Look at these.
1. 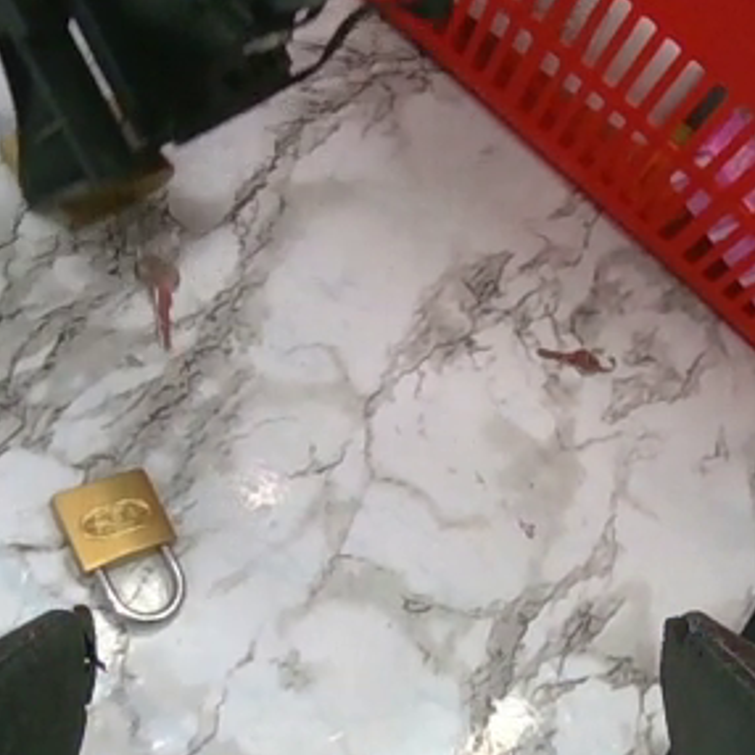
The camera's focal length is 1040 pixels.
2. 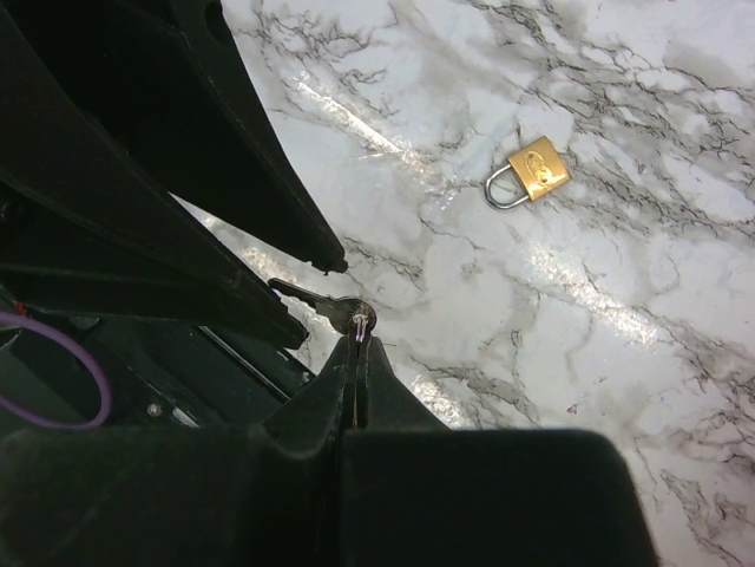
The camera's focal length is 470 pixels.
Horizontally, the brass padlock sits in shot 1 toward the left.
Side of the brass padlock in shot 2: right.
